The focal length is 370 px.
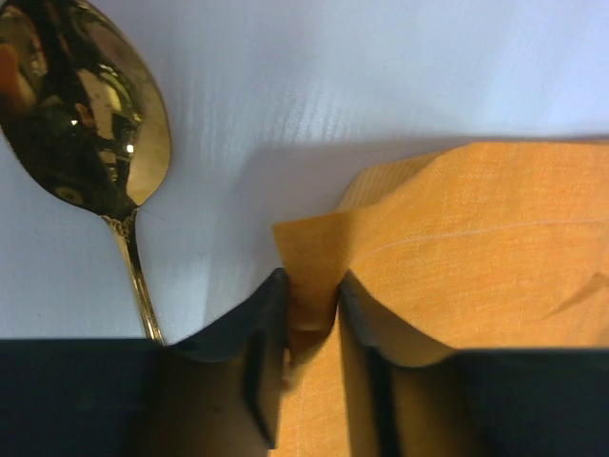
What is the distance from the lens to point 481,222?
0.199 m

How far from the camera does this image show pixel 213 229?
0.476ft

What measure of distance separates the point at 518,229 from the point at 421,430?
202mm

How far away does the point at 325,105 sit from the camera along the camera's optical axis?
0.464 ft

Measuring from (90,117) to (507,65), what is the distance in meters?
0.168

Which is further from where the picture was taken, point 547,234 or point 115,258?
point 547,234

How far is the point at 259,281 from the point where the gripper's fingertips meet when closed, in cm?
2.7

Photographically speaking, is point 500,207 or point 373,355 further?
point 500,207

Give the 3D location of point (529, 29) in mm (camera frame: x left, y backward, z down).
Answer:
(-98, -163, -88)

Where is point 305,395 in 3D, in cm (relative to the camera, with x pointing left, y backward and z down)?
(0.2, -20.2, 9.1)

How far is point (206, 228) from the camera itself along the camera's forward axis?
14.4 centimetres

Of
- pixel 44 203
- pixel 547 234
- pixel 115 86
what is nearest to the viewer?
pixel 115 86

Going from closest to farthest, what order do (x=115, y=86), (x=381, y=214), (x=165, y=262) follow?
(x=115, y=86), (x=165, y=262), (x=381, y=214)

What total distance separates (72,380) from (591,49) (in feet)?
0.791

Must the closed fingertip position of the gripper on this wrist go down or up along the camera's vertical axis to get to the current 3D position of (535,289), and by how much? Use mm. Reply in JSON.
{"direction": "down", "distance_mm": 21}

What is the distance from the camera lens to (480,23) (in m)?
0.152

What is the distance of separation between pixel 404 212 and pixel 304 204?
0.050 m

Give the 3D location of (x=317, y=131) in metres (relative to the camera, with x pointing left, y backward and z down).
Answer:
(-0.003, -0.145, -0.038)

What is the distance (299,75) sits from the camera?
0.133m

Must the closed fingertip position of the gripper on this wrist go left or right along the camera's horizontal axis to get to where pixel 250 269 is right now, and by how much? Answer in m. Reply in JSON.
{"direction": "left", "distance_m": 0.026}

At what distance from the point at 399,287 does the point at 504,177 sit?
3.12 inches

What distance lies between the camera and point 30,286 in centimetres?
12.8

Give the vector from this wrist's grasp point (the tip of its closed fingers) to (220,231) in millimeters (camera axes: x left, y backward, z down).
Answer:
(36, 3, -18)

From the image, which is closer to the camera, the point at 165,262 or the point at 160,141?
the point at 160,141

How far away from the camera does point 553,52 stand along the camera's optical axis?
0.173m

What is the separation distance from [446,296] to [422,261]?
1.42 inches

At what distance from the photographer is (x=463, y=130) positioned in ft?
0.563
